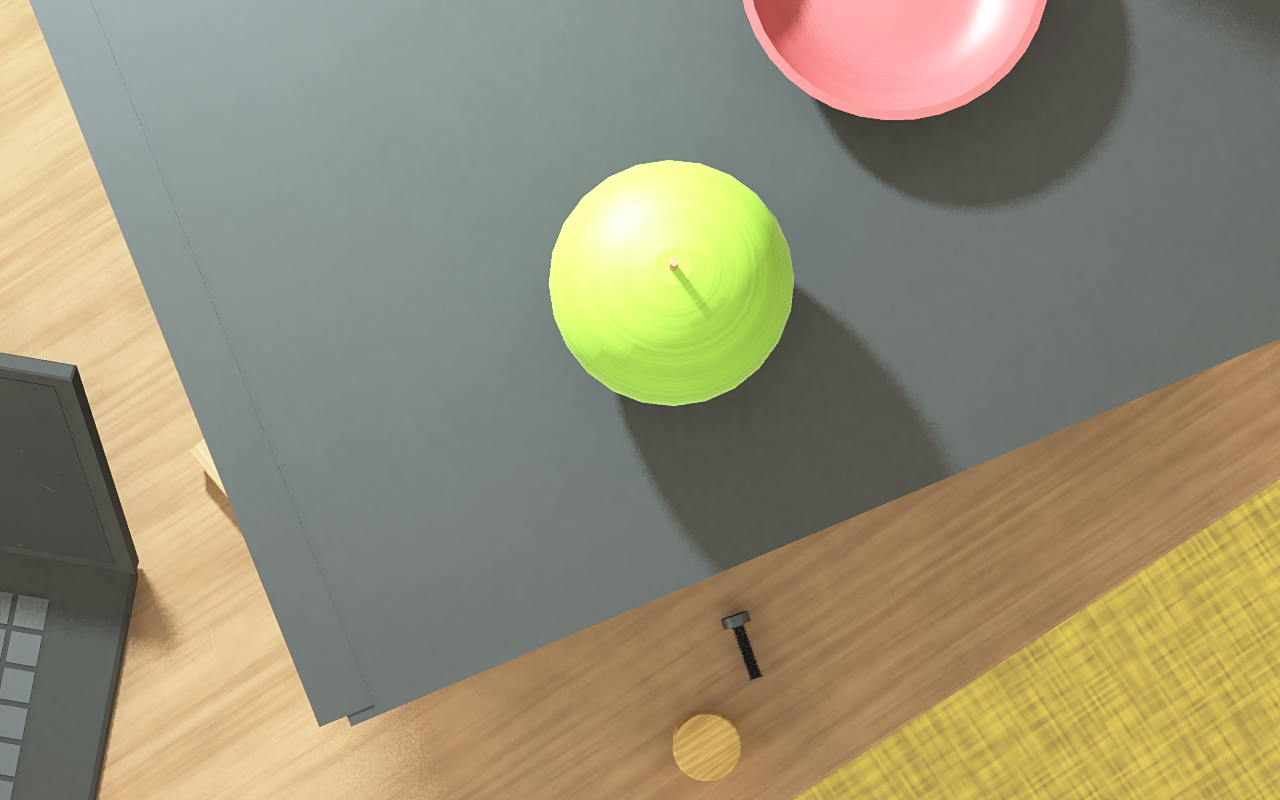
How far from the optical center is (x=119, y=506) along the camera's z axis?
1101 millimetres

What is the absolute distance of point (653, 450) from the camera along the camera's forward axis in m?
0.681

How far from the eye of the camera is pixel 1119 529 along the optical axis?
1.175 meters

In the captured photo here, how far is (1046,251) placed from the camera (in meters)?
0.686

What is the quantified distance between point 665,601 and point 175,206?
53.5cm

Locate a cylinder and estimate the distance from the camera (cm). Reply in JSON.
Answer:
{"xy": [706, 745], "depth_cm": 113.8}

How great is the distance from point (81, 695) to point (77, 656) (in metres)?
0.020

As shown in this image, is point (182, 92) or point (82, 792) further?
point (82, 792)

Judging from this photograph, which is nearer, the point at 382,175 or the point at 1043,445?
the point at 382,175

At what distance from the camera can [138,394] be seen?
1180 millimetres

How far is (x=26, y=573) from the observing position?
1.160 m

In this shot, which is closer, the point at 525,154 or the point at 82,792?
the point at 525,154

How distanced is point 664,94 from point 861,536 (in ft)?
1.718

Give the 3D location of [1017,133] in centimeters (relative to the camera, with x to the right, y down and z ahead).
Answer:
(11.7, -8.2, 68.9)

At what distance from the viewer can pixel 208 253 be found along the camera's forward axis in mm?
686

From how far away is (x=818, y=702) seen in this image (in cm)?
116.7

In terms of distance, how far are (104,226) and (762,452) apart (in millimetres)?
611

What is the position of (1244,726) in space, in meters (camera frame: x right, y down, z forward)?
(0.485, 0.262, 1.793)
